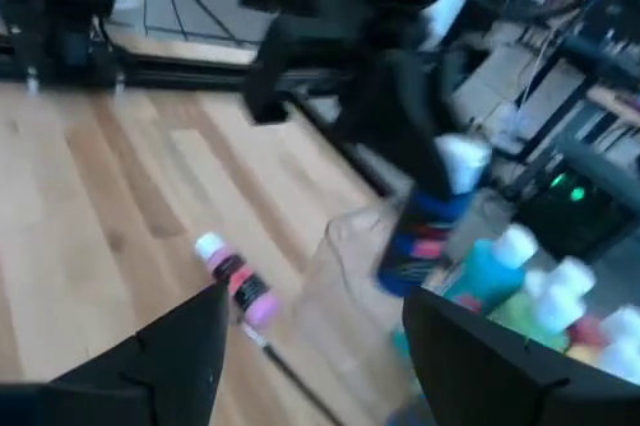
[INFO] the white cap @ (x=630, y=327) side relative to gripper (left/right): right
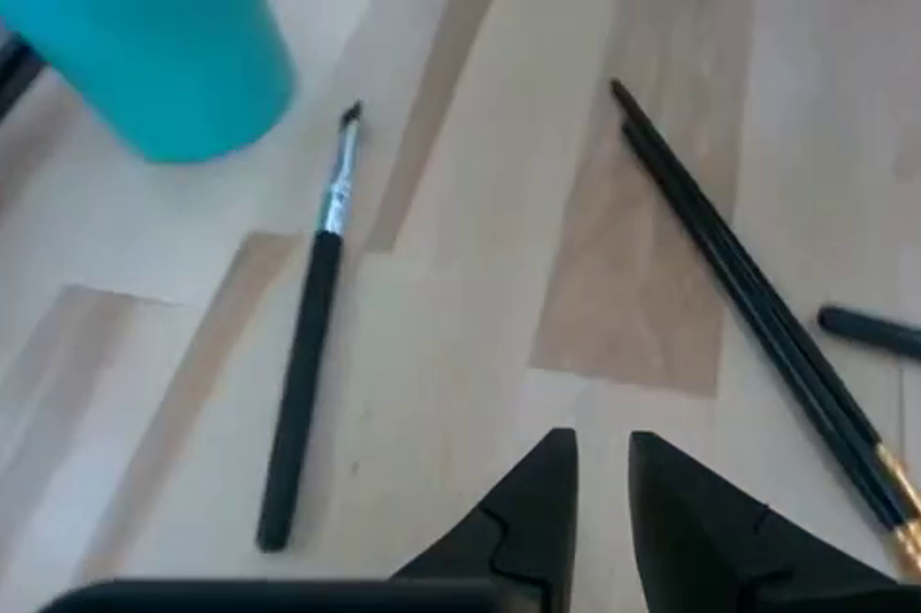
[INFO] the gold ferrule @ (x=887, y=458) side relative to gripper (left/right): right
